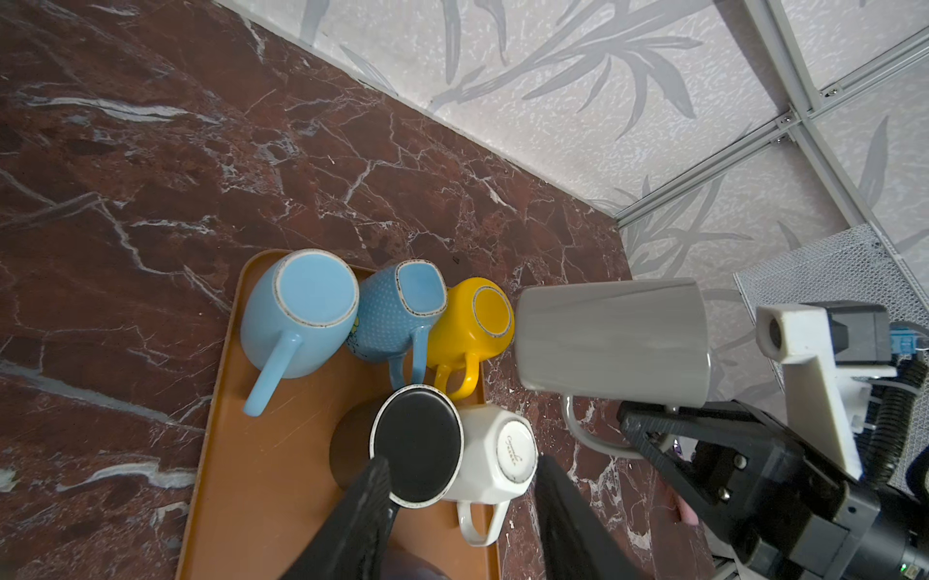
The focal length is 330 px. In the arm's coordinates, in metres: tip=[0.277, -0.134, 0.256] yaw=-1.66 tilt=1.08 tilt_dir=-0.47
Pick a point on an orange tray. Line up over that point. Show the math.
Orange tray: pixel (266, 492)
Spot straight below the gripper: (289, 478)
Offset right in the image ≈ -0.015 m
Offset up in the image ≈ -0.009 m
Image right, in the arm's axes = (cos(yaw), sin(yaw)) = (cos(-1.66), sin(-1.66)) = (-0.089, -0.996)
Image up, in the arm's axes = (-sin(yaw), cos(yaw)) = (0.996, -0.089)
Move = offset right × image right + offset up × image up = -0.015 × (-0.089, -0.996) + (-0.009) × (0.996, -0.089) = (-0.008, 0.016) m
Goal = tip + move = (0.277, -0.134) + (-0.008, 0.016) = (0.269, -0.118) m
Length of the move = √((-0.008)² + 0.016²) = 0.018 m
Lined up before the move (within 0.02 m)? 0.018 < 0.02, so yes
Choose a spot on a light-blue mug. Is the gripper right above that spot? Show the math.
Light-blue mug: pixel (301, 309)
Spot straight below the gripper: (289, 478)
Offset right in the image ≈ -0.034 m (as if seen from straight overhead; perspective puts the point's pixel right of the landing spot)
Offset up in the image ≈ 0.094 m
Image right, in the arm's axes = (cos(yaw), sin(yaw)) = (cos(-1.66), sin(-1.66)) = (-0.089, -0.996)
Image up, in the arm's axes = (-sin(yaw), cos(yaw)) = (0.996, -0.089)
Move = offset right × image right + offset up × image up = -0.034 × (-0.089, -0.996) + 0.094 × (0.996, -0.089) = (0.097, 0.025) m
Goal = tip + move = (0.277, -0.134) + (0.097, 0.025) = (0.374, -0.109) m
Length of the move = √(0.097² + 0.025²) = 0.100 m
Lined up (within 0.02 m)? 0.100 ≥ 0.02, so no
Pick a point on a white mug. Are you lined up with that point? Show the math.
White mug: pixel (501, 452)
Spot straight below the gripper: (289, 478)
Offset right in the image ≈ 0.134 m
Offset up in the image ≈ 0.016 m
Image right, in the arm's axes = (cos(yaw), sin(yaw)) = (cos(-1.66), sin(-1.66)) = (-0.089, -0.996)
Image up, in the arm's axes = (-sin(yaw), cos(yaw)) = (0.996, -0.089)
Move = offset right × image right + offset up × image up = 0.134 × (-0.089, -0.996) + 0.016 × (0.996, -0.089) = (0.004, -0.135) m
Goal = tip + move = (0.277, -0.134) + (0.004, -0.135) = (0.281, -0.269) m
Length of the move = √(0.004² + (-0.135)²) = 0.135 m
Lined up (within 0.02 m)? 0.135 ≥ 0.02, so no
